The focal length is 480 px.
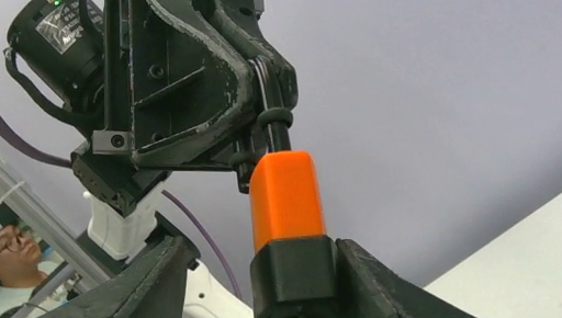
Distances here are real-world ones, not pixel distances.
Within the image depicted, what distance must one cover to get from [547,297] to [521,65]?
1.121 feet

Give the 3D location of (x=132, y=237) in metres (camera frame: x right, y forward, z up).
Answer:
(-0.155, 0.488, -0.082)

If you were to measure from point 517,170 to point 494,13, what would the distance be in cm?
24.6

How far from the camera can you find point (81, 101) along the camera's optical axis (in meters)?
0.30

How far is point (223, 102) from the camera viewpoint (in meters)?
0.16

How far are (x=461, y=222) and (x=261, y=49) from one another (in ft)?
2.31

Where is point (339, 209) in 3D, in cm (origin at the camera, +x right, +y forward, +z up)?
(9.4, 76.8, -8.3)

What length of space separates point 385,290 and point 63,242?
2.441 ft

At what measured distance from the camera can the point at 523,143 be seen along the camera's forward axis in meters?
0.76

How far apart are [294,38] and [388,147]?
0.715 ft

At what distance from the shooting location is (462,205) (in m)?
0.78

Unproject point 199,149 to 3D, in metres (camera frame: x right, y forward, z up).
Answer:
(-0.031, 0.178, 0.003)

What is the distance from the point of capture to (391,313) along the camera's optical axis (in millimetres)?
86

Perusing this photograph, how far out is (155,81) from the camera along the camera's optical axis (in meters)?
0.20

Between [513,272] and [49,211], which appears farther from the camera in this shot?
[49,211]

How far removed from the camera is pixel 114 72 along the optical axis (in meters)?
0.22

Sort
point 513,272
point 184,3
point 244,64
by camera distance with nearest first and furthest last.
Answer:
1. point 244,64
2. point 184,3
3. point 513,272

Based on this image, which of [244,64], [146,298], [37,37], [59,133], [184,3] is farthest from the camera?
[59,133]

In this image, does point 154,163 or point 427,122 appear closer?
point 154,163

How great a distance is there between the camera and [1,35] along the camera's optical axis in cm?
68.4

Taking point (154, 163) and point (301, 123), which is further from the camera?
point (301, 123)

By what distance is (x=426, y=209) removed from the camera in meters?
0.78

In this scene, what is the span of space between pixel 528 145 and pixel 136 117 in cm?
71.7
